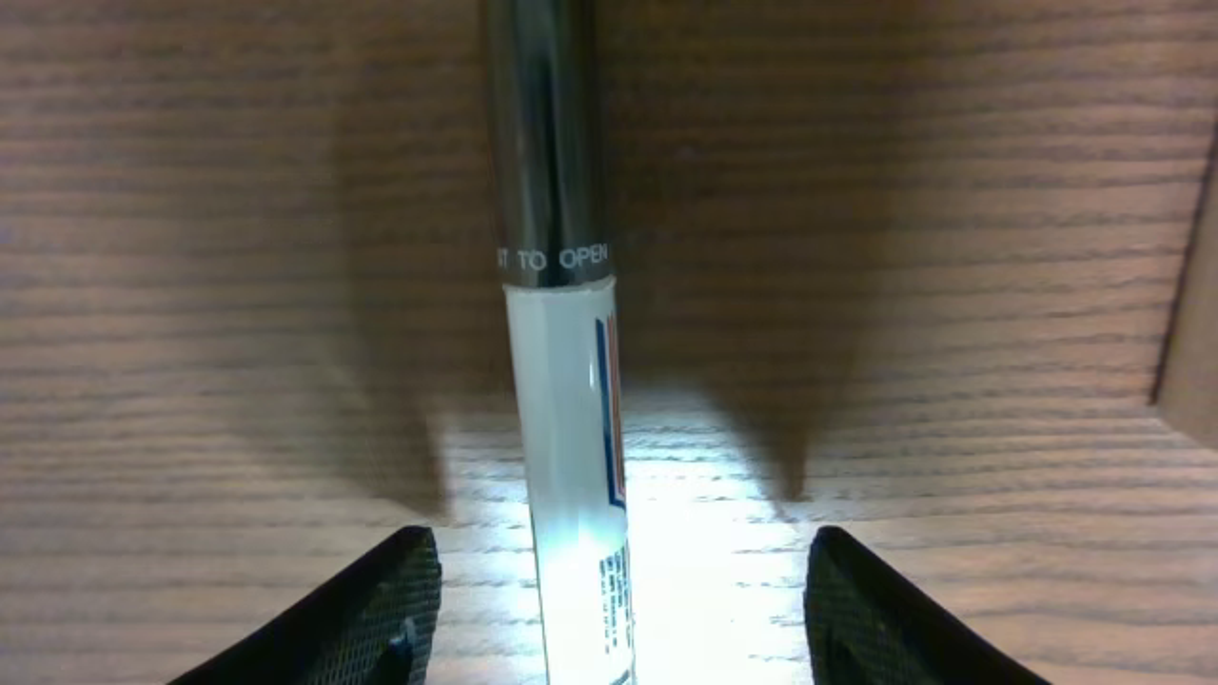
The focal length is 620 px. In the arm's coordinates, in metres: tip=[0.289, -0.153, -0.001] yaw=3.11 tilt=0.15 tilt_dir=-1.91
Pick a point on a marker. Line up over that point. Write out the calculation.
Marker: at (556, 257)
Going straight down, the gripper lands at: (607, 561)
Error right in the image ≈ -0.008 m
Error up in the image ≈ 0.048 m
Image right, in the arm's axes = (cos(yaw), sin(yaw)) = (cos(3.11), sin(3.11)) = (-1.000, 0.032)
Image up, in the arm's axes = (-sin(yaw), cos(yaw)) = (-0.032, -1.000)
Move = error right · image right + error up · image up = -0.008 · (-1.000, 0.032) + 0.048 · (-0.032, -1.000) = (0.006, -0.048) m
Target = tip + move = (0.289, -0.153) + (0.006, -0.048) = (0.295, -0.201) m
Distance to move = √(0.006² + (-0.048)²) = 0.048 m
Lined up before the move (within 0.02 m)? 0.048 ≥ 0.02, so no
